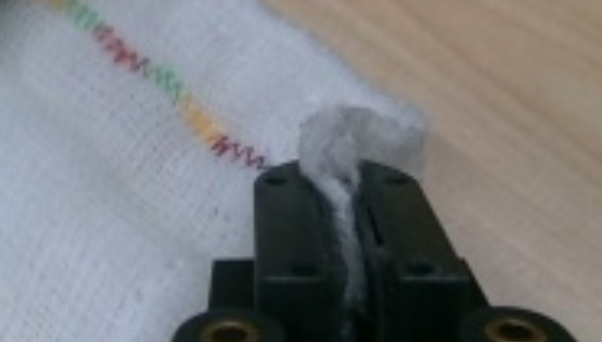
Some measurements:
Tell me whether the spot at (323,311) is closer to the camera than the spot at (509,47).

yes

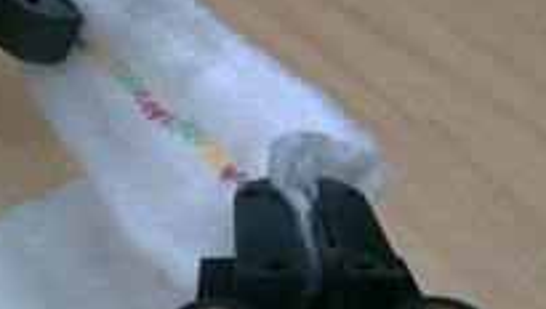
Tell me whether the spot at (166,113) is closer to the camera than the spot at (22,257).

yes

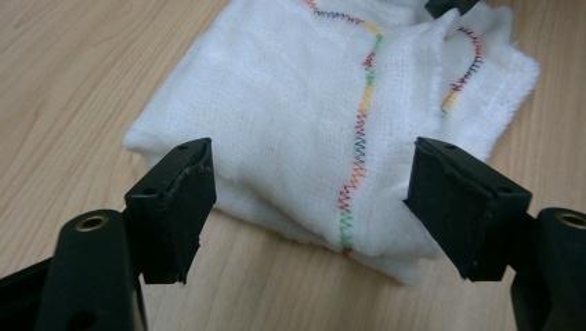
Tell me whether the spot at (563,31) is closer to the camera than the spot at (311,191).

no

